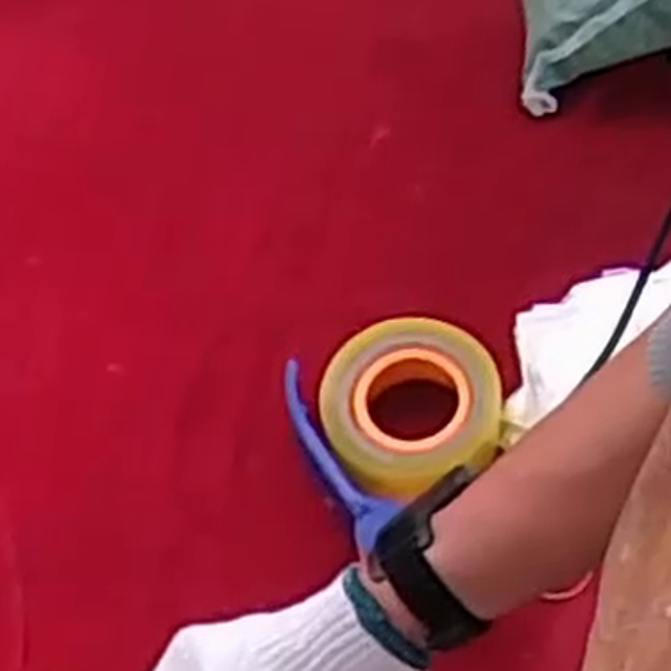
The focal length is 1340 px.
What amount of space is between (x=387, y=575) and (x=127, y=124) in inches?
21.33

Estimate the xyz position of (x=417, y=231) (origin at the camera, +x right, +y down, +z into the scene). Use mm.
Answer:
(57, -71, 919)

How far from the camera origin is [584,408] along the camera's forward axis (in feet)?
1.933

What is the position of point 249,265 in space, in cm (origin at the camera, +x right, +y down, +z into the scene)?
(-5.8, -4.7, 91.9)

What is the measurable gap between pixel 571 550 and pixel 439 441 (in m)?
0.222

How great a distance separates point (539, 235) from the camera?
36.31 inches

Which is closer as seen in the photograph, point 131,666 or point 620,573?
point 620,573

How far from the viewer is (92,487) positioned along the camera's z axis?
870 mm

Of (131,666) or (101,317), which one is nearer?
(131,666)

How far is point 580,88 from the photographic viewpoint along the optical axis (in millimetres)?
960

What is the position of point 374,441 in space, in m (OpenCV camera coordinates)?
(0.024, 0.064, 0.810)

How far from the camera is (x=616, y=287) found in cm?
86.1

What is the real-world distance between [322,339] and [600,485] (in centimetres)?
35.5

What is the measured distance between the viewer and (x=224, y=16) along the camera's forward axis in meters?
1.144

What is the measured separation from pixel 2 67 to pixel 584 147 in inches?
18.20

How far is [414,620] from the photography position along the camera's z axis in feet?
2.027

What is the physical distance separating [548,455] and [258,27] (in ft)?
2.148

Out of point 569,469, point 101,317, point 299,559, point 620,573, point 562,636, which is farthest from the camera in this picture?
point 101,317

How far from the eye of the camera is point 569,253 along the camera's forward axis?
0.929 metres

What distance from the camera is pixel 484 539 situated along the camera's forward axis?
0.600 meters

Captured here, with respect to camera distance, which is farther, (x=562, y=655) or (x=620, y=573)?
(x=562, y=655)

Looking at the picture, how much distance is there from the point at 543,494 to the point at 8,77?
2.168 feet

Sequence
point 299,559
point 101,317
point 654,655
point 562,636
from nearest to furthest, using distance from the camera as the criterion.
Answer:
1. point 654,655
2. point 562,636
3. point 299,559
4. point 101,317
